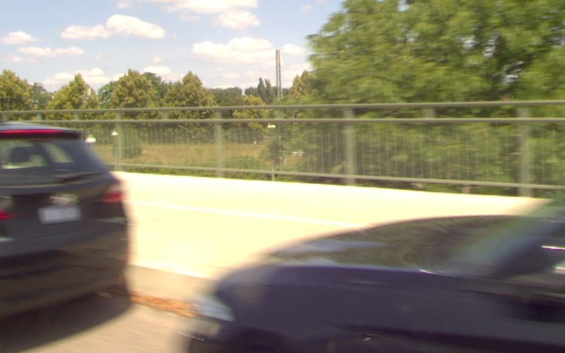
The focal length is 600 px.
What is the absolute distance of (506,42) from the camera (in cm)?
1014

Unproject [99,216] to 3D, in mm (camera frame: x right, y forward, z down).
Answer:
(-1285, 4311, 267)

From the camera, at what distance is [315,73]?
392 inches

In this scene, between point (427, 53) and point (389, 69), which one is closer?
point (389, 69)

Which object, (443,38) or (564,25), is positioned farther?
(564,25)

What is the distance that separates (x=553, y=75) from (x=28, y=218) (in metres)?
8.36

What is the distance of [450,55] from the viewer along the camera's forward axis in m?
9.84

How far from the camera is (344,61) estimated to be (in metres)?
10.9

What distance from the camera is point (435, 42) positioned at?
1070cm

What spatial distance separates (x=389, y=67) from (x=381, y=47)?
2.60 ft

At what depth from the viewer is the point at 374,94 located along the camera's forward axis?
9440mm

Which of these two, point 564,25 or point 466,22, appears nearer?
point 466,22

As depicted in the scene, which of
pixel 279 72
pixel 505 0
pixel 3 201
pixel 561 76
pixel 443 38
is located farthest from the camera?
pixel 279 72

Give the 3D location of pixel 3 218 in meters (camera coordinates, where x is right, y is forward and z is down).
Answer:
(-1.76, 3.90, 0.25)

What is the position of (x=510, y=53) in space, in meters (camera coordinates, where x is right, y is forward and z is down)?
(4.17, 10.62, -2.16)

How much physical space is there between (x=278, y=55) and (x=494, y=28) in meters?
66.8

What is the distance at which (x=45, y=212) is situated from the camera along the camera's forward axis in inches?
158

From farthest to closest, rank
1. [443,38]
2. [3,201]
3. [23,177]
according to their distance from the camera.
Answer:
1. [443,38]
2. [23,177]
3. [3,201]

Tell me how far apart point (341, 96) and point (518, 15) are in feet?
11.9

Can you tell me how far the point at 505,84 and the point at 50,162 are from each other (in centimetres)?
1111

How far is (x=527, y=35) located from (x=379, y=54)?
104 inches

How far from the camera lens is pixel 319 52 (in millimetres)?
9986

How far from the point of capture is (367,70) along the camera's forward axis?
1014cm
